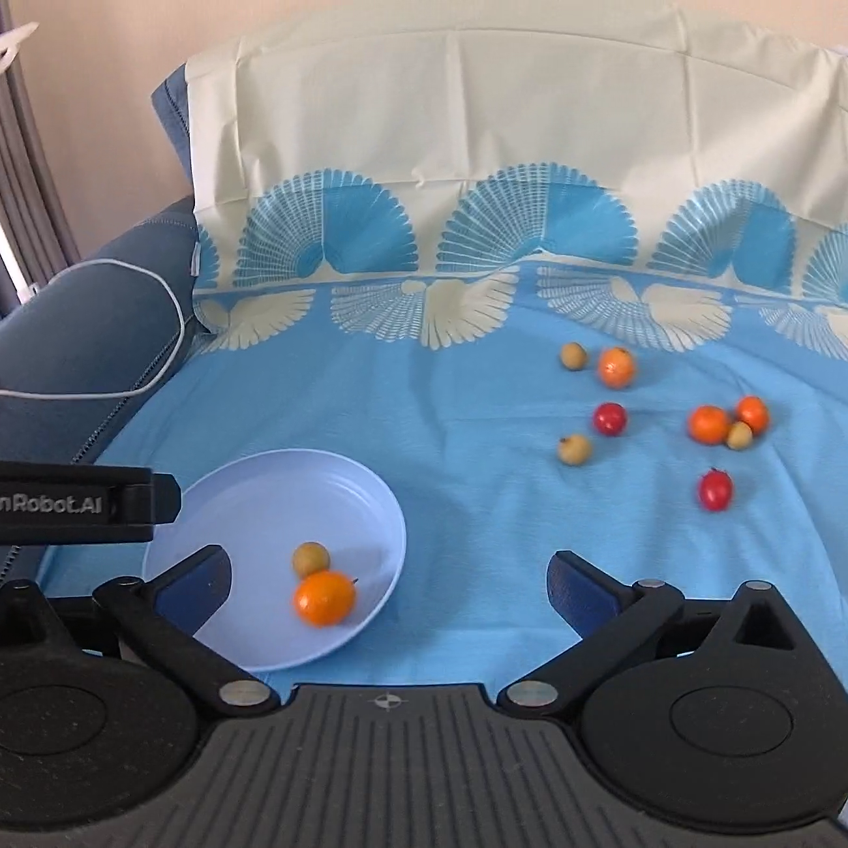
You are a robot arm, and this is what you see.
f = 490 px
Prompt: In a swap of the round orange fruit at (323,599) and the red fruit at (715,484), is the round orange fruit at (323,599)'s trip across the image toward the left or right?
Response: right

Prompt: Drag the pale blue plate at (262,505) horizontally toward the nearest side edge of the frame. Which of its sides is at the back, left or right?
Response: right

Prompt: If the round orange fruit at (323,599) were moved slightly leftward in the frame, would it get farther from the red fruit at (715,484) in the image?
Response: yes

